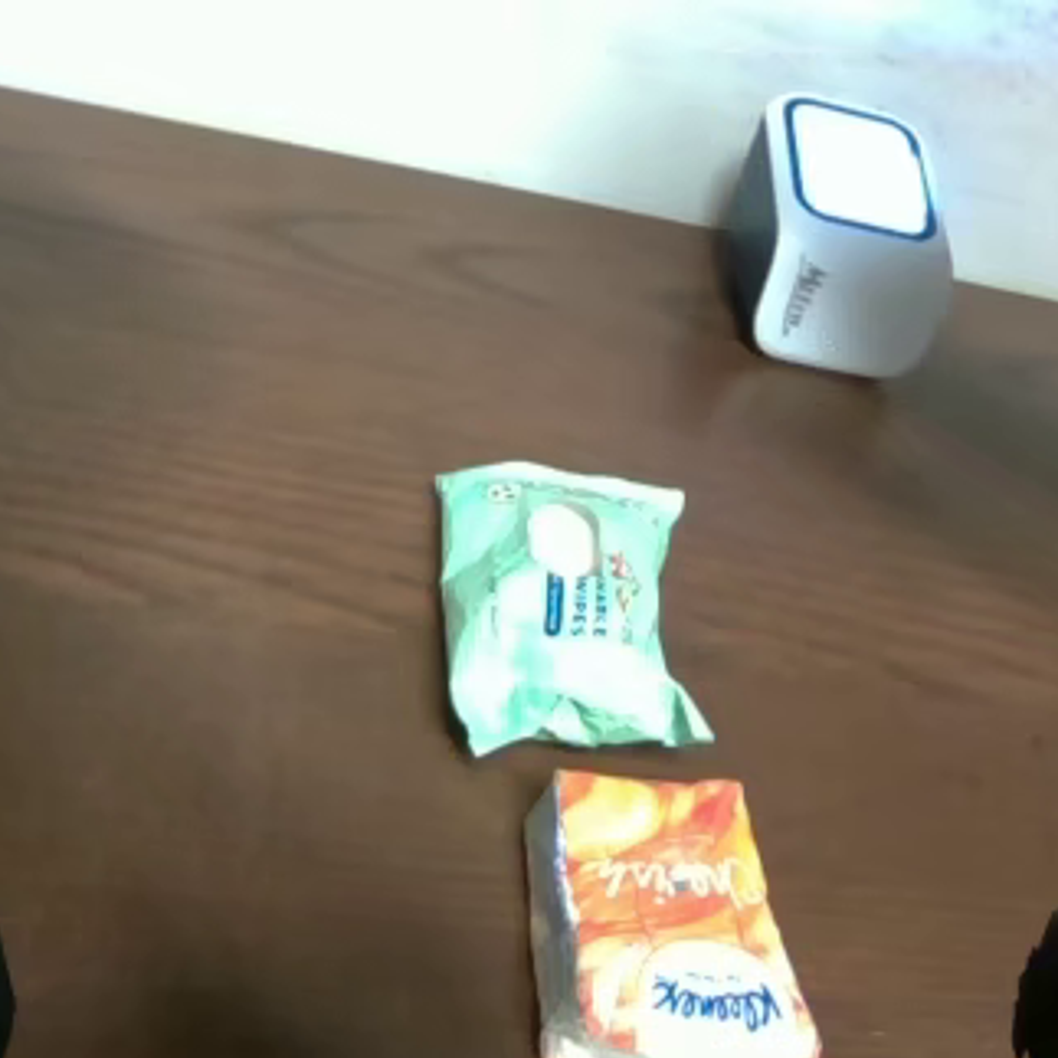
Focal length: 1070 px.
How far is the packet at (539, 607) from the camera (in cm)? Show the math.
Actual span: about 6.1 cm
Edges: (446, 616), (655, 598)
Span in the image = sqrt((655 - 446)^2 + (616 - 598)^2) = 210 px
Depth = focal length * actual span / span in the image = 1070 * 6.1 / 210 = 31.1 cm
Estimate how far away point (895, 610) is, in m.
0.389
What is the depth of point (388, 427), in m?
0.393
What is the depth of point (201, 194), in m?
0.487
